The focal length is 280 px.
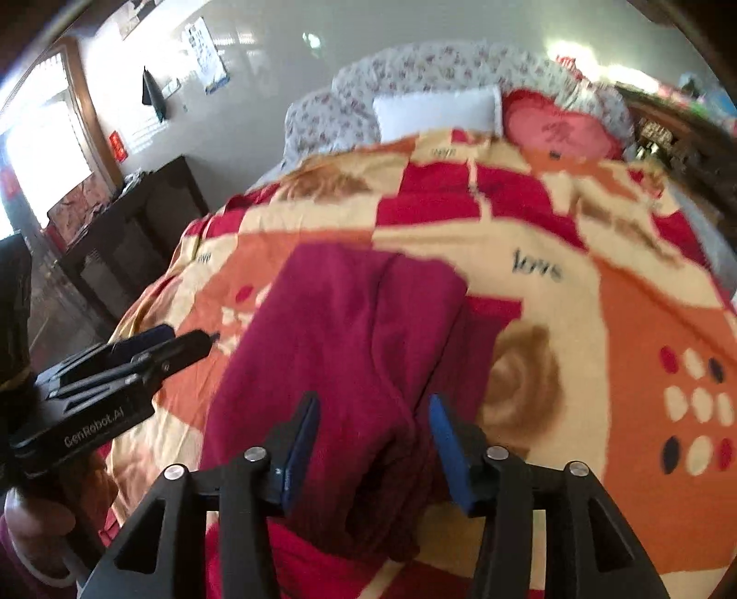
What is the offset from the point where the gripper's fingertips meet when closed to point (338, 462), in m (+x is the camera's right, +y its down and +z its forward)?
(-0.017, 0.032, 0.002)

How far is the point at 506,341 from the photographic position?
0.224 meters

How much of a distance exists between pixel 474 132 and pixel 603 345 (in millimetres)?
556

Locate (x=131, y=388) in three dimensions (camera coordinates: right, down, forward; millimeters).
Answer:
(-100, 26, 85)

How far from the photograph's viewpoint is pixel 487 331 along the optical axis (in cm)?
20.6

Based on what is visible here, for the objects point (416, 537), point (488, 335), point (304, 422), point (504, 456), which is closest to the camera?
point (504, 456)

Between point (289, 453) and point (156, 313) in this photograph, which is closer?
point (289, 453)

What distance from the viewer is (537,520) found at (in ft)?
0.374

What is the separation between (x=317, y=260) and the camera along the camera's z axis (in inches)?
10.95

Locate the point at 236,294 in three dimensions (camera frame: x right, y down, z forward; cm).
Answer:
(-19.0, -4.6, 37.0)

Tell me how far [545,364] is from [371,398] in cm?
15.3

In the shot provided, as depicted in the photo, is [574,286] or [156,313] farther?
[156,313]

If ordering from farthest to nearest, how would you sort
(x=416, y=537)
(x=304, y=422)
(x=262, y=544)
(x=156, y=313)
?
(x=156, y=313) > (x=416, y=537) > (x=304, y=422) > (x=262, y=544)

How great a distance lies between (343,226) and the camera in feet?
1.191

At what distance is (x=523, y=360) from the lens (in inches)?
8.30

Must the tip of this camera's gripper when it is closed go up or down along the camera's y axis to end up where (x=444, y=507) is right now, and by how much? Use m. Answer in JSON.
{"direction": "down", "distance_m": 0.081}

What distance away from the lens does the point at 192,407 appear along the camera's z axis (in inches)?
10.46

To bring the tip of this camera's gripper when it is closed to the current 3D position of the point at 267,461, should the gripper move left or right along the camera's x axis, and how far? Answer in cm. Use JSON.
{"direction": "left", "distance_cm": 3.1}

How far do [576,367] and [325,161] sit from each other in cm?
56.2

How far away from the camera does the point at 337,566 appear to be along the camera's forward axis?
0.457 ft

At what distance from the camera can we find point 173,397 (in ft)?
0.913

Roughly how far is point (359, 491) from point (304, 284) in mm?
189

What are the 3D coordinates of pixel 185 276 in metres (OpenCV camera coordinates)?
(-0.325, -0.089, 0.418)

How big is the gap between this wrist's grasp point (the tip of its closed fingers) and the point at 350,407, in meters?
0.032

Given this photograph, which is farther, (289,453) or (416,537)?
(416,537)

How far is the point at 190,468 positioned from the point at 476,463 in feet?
0.910

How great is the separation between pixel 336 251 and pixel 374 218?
10.6cm
